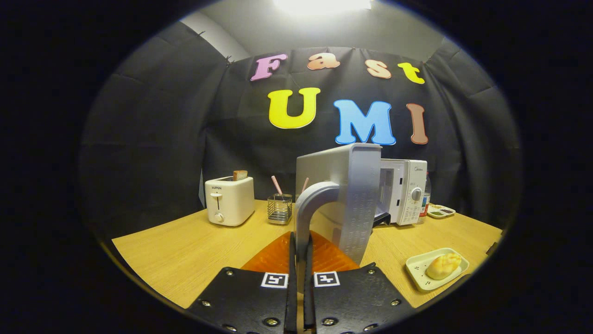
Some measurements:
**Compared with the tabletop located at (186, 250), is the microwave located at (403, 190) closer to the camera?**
No

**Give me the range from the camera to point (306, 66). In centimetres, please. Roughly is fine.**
That's 77 centimetres.

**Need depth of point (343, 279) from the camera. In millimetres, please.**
About 58 millimetres.

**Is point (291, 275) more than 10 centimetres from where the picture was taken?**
No

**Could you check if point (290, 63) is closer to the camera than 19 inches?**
No

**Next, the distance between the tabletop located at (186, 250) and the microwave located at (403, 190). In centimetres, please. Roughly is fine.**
Estimated: 62 centimetres.

